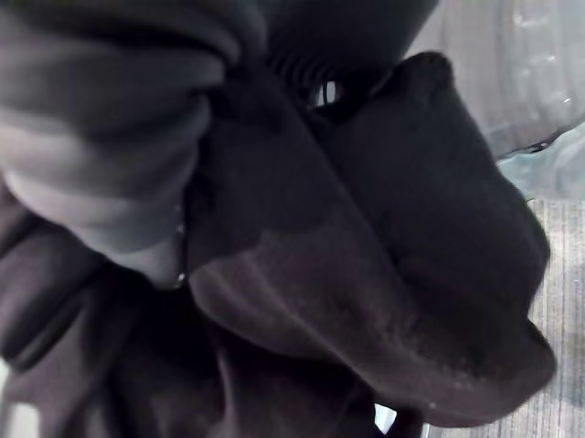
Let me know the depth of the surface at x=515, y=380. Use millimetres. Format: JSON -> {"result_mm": 63}
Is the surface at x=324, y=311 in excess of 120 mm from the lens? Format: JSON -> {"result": false}
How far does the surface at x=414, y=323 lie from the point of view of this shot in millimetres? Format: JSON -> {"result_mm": 61}
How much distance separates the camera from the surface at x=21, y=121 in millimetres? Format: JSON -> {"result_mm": 45}
